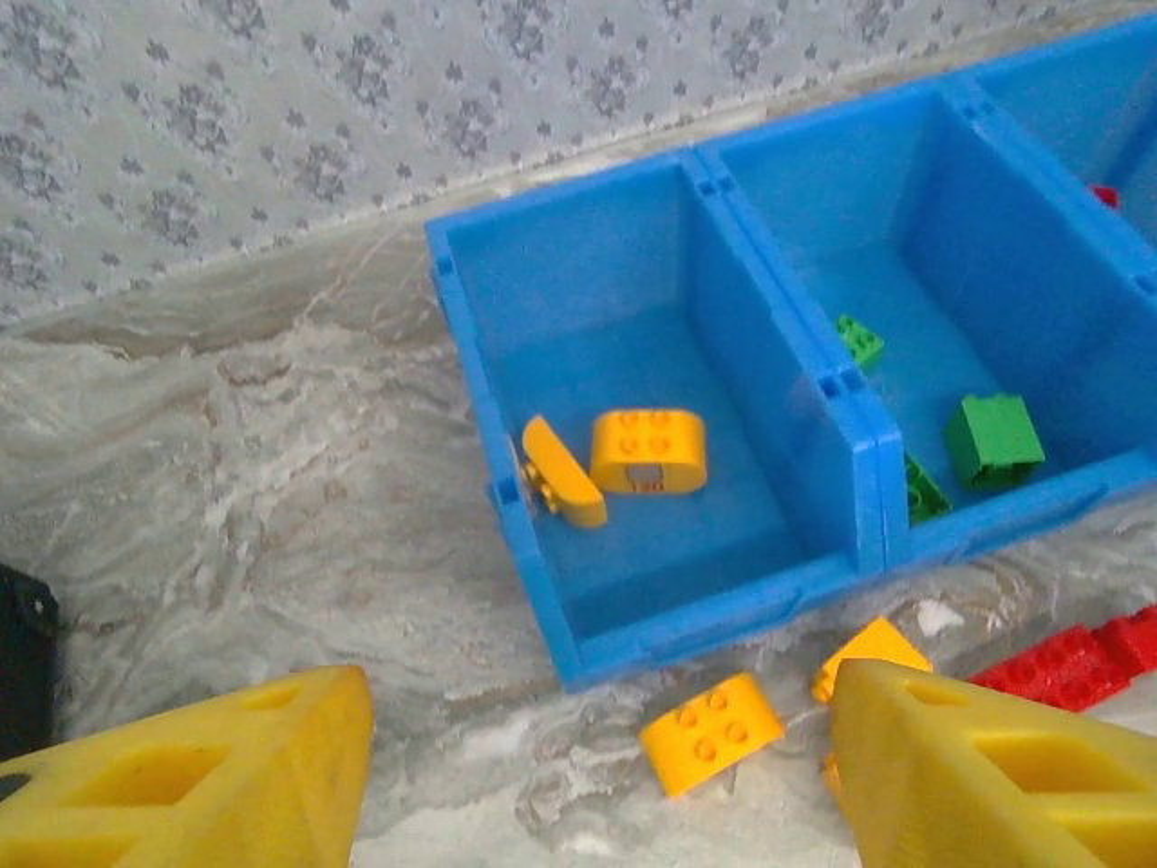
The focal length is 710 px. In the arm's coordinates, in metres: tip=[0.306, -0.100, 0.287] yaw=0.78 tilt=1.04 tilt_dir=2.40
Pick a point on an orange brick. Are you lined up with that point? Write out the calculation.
Orange brick: pixel (709, 733)
Where the gripper would land, going straight down: (652, 845)
Error right in the picture ≈ 0.027 m
Error up in the picture ≈ 0.043 m
Picture right, in the arm's axes = (cos(yaw), sin(yaw)) = (cos(0.78), sin(0.78)) = (0.711, 0.703)
Picture up, in the arm's axes = (-sin(yaw), cos(yaw)) = (-0.703, 0.711)
Move = error right × picture right + error up × picture up = 0.027 × (0.711, 0.703) + 0.043 × (-0.703, 0.711) = (-0.011, 0.050) m
Goal = tip + move = (0.306, -0.100) + (-0.011, 0.050) = (0.295, -0.050) m
Distance to move = √((-0.011)² + 0.050²) = 0.051 m
Lined up (within 0.02 m)? 0.051 ≥ 0.02, so no
